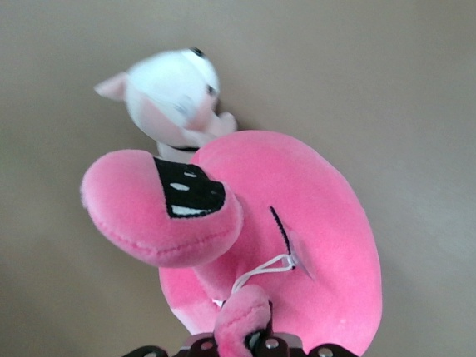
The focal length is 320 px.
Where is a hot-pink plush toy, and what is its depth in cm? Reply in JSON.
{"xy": [250, 225], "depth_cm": 16.7}
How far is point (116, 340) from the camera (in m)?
0.575
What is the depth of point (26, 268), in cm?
59.6
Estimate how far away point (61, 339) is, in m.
0.598
